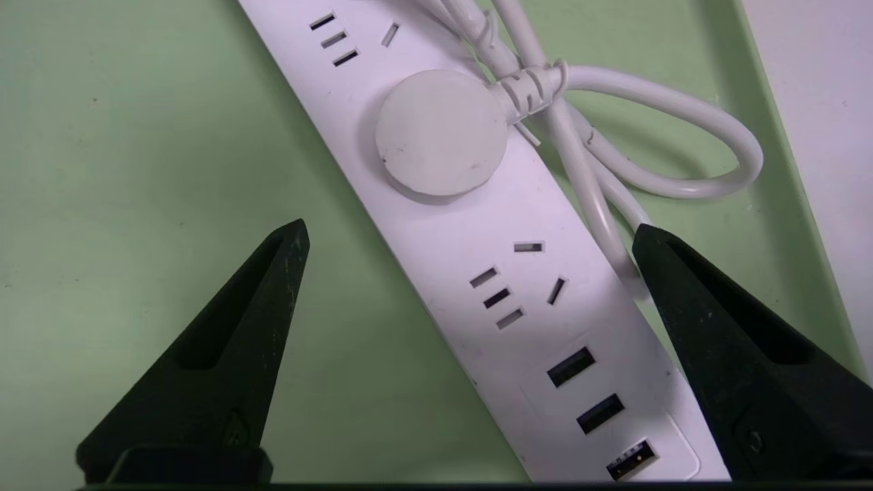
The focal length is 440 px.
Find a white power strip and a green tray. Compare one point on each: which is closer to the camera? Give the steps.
White power strip: pixel (522, 294), depth ≈ 11.6 cm
Green tray: pixel (165, 157), depth ≈ 14.8 cm
Compare the depths: 11.6 < 14.8
Closer to the camera: white power strip
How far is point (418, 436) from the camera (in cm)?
14.0
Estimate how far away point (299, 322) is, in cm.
14.3
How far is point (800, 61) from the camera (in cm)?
16.4
